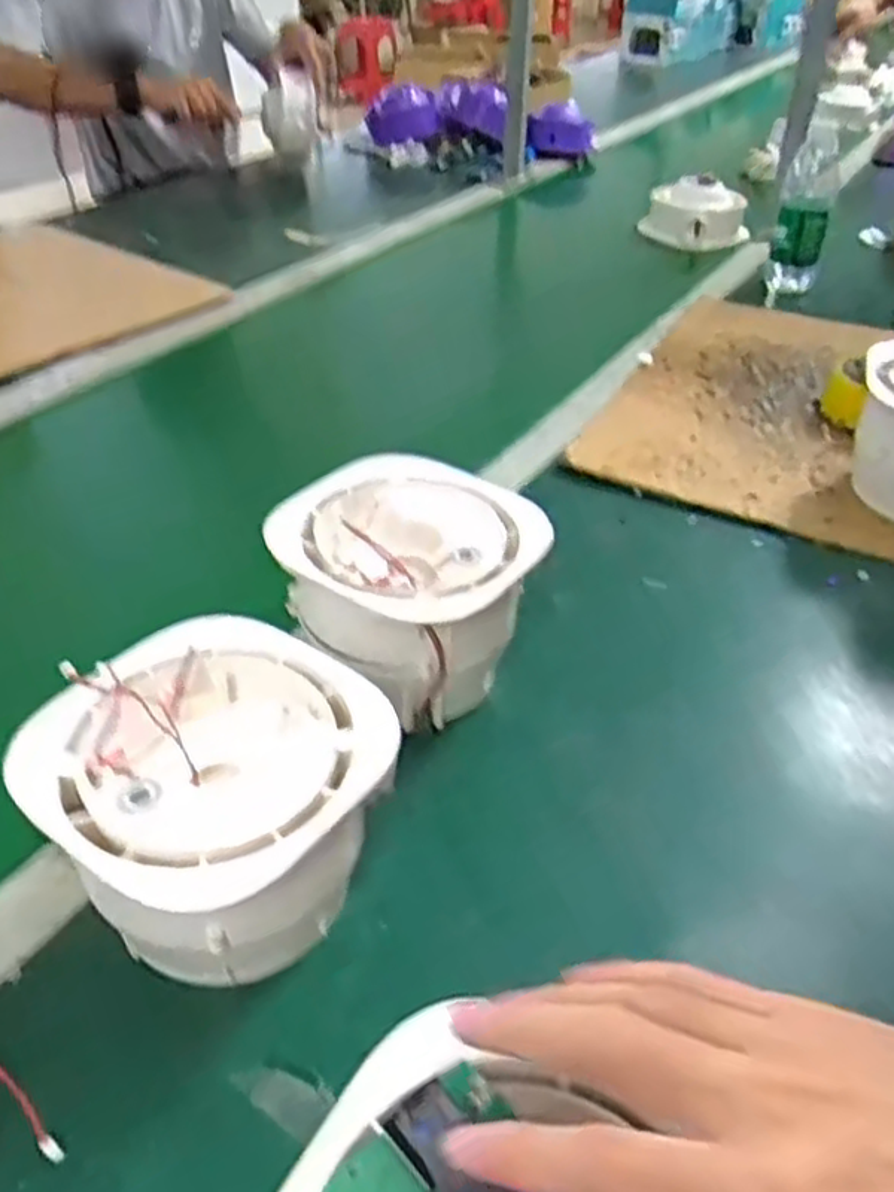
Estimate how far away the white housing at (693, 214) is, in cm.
139.7
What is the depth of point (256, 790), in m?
0.365
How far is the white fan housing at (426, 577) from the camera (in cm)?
54.5
